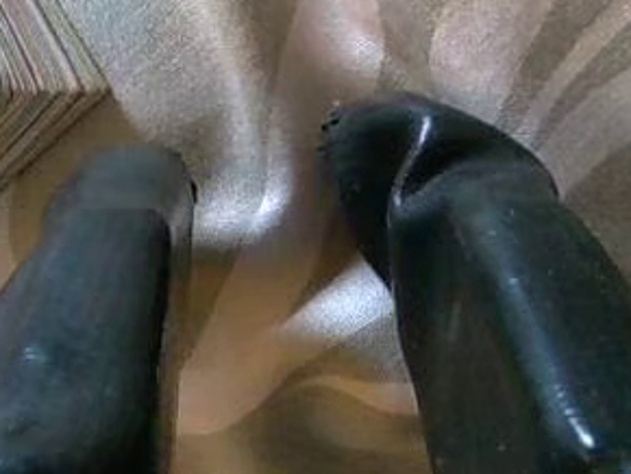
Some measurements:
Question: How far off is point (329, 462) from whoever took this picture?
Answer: Its depth is about 12.0 centimetres.

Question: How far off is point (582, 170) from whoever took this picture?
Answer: Its depth is about 9.9 centimetres.

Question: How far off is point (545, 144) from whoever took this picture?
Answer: Its depth is about 9.4 centimetres.

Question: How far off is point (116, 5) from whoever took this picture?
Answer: Its depth is about 10.7 centimetres.

